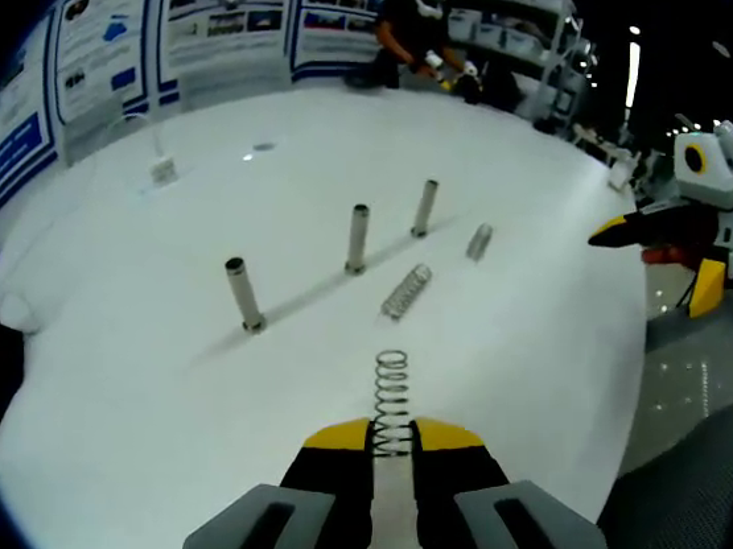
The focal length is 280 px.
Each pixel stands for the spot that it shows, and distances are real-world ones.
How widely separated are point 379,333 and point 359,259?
0.201 ft

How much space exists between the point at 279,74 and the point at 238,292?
3.401ft

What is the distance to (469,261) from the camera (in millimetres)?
254

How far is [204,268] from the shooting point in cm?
21.3

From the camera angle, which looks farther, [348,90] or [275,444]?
[348,90]

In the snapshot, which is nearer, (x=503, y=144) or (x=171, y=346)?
(x=171, y=346)

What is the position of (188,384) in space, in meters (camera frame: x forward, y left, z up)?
(0.142, 0.115, -0.068)

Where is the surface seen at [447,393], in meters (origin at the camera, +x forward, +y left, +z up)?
(0.159, -0.050, -0.075)

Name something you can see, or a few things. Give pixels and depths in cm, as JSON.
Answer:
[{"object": "spring", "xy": [392, 386], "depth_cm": 16.1}]

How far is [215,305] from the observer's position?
7.43 inches

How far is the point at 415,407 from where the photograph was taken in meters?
0.152

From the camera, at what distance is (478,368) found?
174mm

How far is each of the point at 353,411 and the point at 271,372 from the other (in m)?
0.055

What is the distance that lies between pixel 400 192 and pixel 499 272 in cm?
15.7

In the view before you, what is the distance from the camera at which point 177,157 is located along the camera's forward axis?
15.15 inches

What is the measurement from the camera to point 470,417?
149 millimetres

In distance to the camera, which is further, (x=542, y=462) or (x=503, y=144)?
(x=503, y=144)

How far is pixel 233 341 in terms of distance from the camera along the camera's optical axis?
0.170 meters
